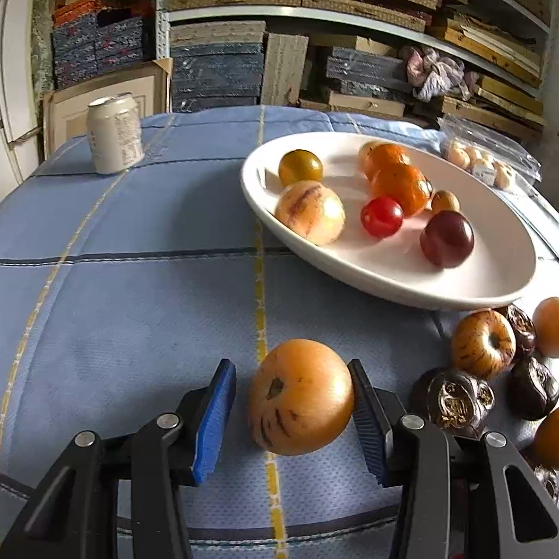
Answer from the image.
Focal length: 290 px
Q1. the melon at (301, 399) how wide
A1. 3.8 centimeters

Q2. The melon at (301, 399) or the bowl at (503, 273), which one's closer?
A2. the melon

